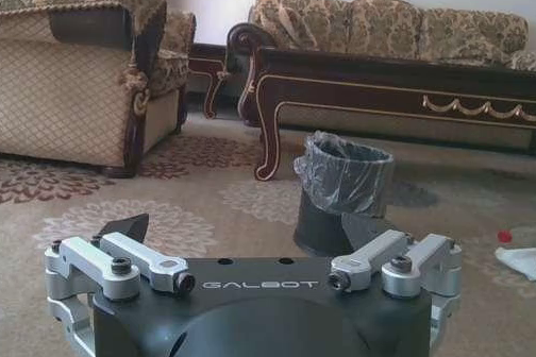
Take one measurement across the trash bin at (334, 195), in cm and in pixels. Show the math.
Actual size ≈ 20.0 cm
Endpoints: (302, 190), (385, 205)
Size in pixels = √((385 − 302)² + (205 − 190)²) = 84 px
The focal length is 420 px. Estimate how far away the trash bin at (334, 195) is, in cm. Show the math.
Depth = focal length × actual size ÷ size in pixels = 420 × 20.0 ÷ 84 = 100.0 cm
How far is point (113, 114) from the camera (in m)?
1.449
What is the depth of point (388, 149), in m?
2.454
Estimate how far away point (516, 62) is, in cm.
291.3
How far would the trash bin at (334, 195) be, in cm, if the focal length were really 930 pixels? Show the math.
Depth = focal length × actual size ÷ size in pixels = 930 × 20.0 ÷ 84 = 221.4 cm
